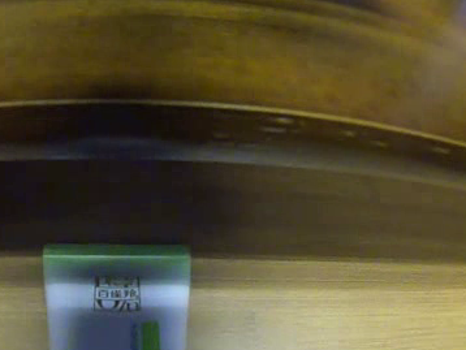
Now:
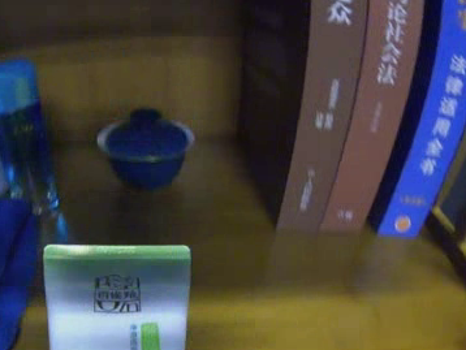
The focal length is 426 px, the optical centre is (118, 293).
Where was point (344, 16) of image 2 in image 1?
out of view
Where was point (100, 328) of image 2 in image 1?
moved
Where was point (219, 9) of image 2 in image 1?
out of view
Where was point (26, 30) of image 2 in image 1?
out of view
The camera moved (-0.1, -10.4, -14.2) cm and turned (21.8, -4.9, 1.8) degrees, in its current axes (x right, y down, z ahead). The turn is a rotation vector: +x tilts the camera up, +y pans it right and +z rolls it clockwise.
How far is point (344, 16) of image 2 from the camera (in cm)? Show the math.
Match in image 1: out of view, so can't triangulate
Depth ≈ 16.4 cm
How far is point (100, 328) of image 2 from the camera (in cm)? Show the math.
Match in image 1: it moved, so can't triangulate
Depth ≈ 11.0 cm
